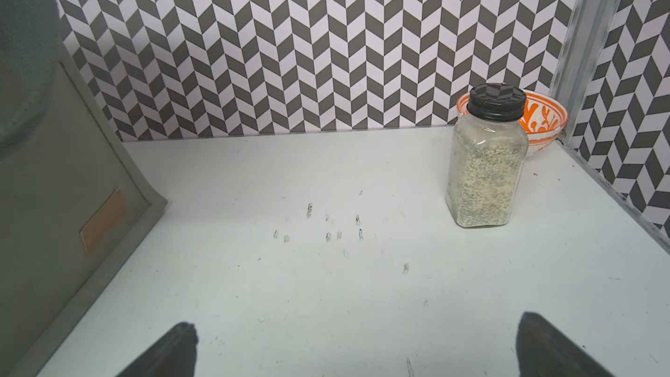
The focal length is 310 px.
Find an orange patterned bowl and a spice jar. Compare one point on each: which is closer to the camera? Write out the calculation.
Orange patterned bowl: pixel (546, 116), depth ≈ 37.6 cm
Spice jar: pixel (490, 142), depth ≈ 25.3 cm
Comparison: 25.3 < 37.6
Closer: spice jar
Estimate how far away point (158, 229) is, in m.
0.326
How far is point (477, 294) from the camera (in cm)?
24.8
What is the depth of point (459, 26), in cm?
43.1
